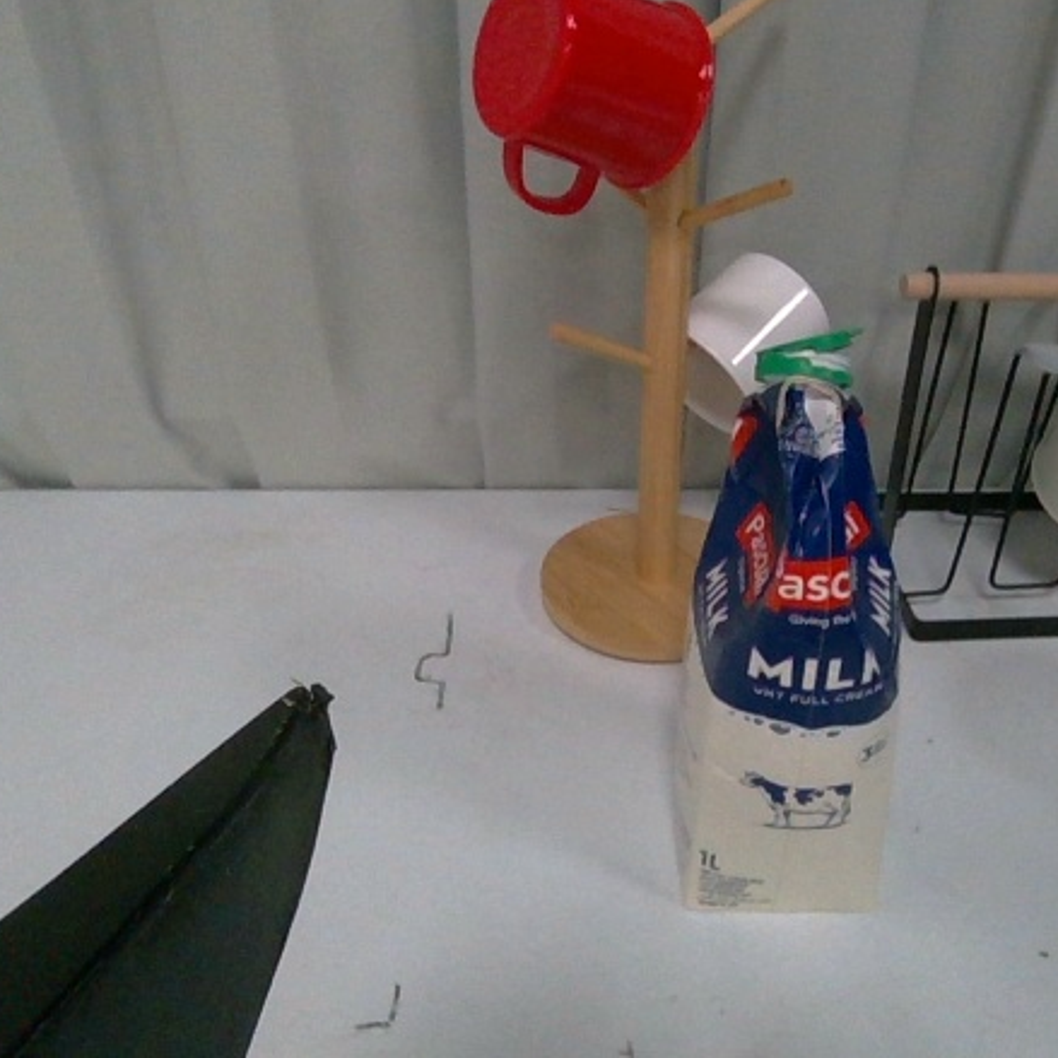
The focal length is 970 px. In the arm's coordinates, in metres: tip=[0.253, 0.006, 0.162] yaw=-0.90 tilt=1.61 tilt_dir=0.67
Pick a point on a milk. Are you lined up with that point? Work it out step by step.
Milk: pixel (796, 649)
Where the gripper would land if lowered straight down: below the image
Gap right in the image ≈ 0.047 m
Gap up in the image ≈ 0.151 m
Image right, in the arm's axes = (cos(yaw), sin(yaw)) = (cos(-0.90), sin(-0.90)) = (0.622, -0.783)
Image up, in the arm's axes = (-sin(yaw), cos(yaw)) = (0.783, 0.622)
Move = gap right * image right + gap up * image up = 0.047 * (0.622, -0.783) + 0.151 * (0.783, 0.622) = (0.147, 0.057) m
New position = tip + move = (0.253, 0.006) + (0.147, 0.057) = (0.400, 0.063) m
Distance to move = sqrt(0.147^2 + 0.057^2) = 0.158 m
Lined up (within 0.02 m)? 0.158 >= 0.02, so no
